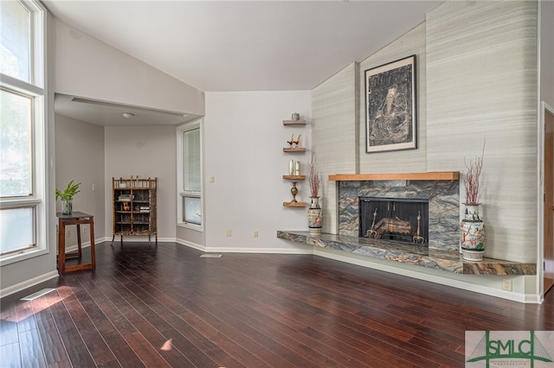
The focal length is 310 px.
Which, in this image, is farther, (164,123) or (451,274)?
(164,123)

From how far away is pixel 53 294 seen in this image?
320cm

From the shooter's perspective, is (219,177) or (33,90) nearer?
(33,90)

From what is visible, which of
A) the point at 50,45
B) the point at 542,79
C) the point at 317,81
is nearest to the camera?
the point at 542,79

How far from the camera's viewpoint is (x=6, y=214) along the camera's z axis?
11.0 ft

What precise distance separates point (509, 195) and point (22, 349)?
424cm

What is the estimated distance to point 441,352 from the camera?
205cm

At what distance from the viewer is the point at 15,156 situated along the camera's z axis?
342cm

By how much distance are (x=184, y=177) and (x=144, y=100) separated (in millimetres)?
1913

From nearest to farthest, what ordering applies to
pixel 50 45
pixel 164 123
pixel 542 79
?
1. pixel 542 79
2. pixel 50 45
3. pixel 164 123

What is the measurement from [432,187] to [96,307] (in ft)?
12.3

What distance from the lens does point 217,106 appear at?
5.23 meters

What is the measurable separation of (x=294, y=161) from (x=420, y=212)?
2.02 m

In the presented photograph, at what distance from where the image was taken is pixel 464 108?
3.27 meters

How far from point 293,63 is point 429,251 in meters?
3.02

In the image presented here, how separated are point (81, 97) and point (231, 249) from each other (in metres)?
3.06

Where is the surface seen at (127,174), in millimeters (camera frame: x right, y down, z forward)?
(-3014, -201, 6207)

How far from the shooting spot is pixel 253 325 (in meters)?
2.48

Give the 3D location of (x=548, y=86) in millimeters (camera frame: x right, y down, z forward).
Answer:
(2777, -996, 3146)

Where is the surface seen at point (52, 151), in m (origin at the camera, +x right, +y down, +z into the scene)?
(-2.76, -0.40, 3.79)

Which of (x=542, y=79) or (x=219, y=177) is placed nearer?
(x=542, y=79)

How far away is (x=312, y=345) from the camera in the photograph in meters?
2.15

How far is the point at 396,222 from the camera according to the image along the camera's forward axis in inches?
161
